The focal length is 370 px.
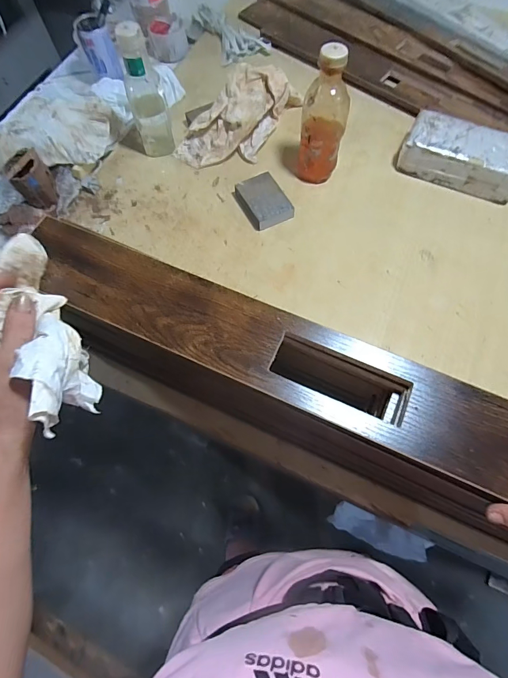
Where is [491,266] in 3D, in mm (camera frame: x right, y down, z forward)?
(400, -123, 624)

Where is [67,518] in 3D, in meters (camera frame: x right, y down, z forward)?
(-0.684, 0.656, 1.354)

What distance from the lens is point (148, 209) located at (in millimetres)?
675

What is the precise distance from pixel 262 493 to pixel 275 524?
10.1 cm

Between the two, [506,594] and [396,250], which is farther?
[506,594]

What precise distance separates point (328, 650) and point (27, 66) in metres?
2.144

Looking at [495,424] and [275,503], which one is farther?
[275,503]

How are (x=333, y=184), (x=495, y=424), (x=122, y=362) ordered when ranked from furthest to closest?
(x=333, y=184)
(x=122, y=362)
(x=495, y=424)

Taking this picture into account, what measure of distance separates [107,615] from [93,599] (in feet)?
0.204

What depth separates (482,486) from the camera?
0.305m

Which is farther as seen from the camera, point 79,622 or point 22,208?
point 79,622

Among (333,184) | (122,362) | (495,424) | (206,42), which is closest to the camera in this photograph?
(495,424)

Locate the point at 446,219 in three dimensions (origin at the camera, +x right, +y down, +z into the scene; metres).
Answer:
(0.343, -0.212, 0.659)

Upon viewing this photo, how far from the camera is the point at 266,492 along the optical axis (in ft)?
4.003

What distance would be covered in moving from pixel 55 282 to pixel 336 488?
427 millimetres

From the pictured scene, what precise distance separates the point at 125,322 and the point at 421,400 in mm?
290

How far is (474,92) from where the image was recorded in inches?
29.51

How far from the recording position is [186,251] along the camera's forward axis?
0.637 m

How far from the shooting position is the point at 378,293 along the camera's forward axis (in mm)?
597

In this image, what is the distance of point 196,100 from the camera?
78.1 centimetres

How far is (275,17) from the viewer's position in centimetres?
87.2

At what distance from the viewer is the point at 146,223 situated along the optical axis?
2.161 ft

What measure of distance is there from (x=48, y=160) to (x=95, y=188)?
103 mm
